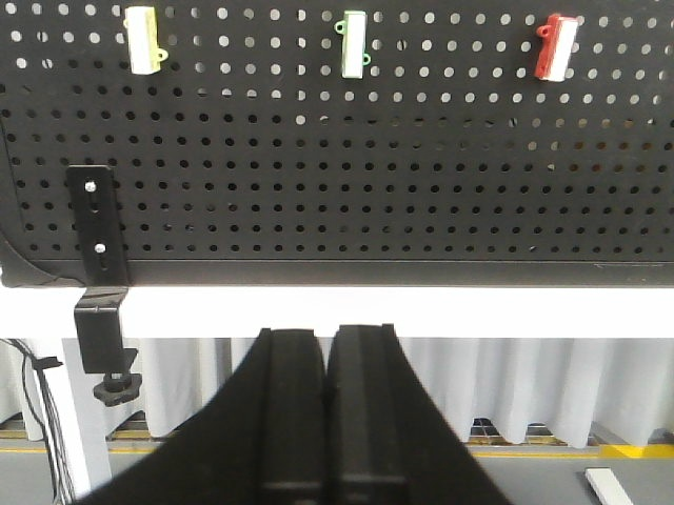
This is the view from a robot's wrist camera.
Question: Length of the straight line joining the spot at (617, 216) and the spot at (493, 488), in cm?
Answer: 37.4cm

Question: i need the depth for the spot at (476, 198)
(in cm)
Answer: 37.4cm

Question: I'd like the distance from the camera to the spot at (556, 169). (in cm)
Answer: 36.7cm

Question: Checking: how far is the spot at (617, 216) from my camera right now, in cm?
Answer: 38.3cm

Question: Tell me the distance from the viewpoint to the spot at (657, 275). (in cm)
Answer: 40.6cm

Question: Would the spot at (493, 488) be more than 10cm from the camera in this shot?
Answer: no

